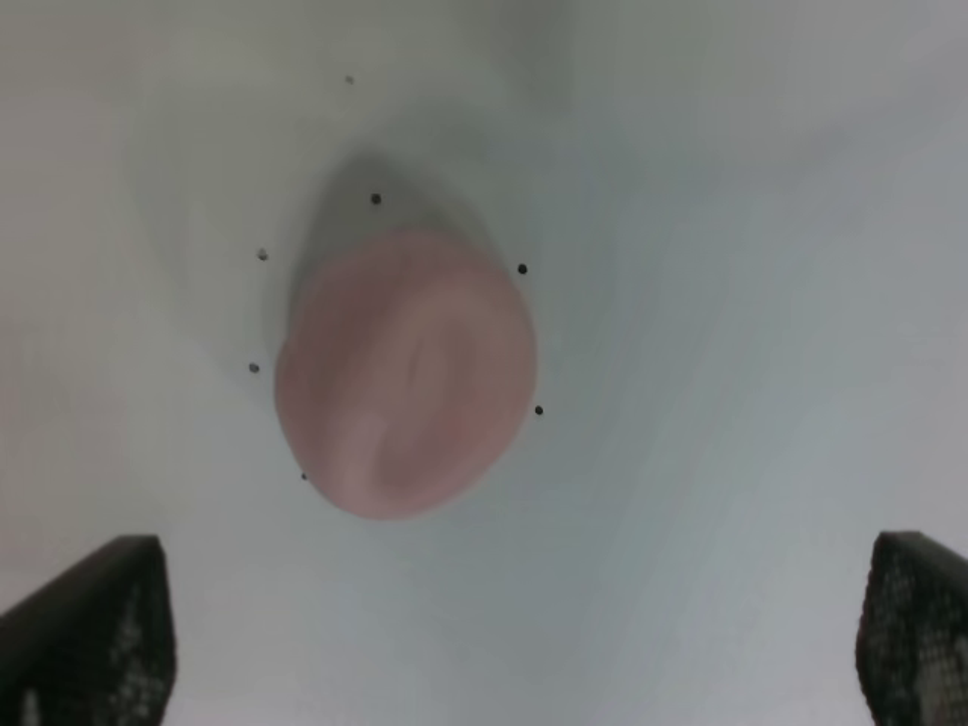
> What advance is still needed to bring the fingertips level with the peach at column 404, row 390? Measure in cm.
9.1 centimetres
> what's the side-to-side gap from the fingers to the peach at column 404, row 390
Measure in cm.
Left: 1.8 centimetres
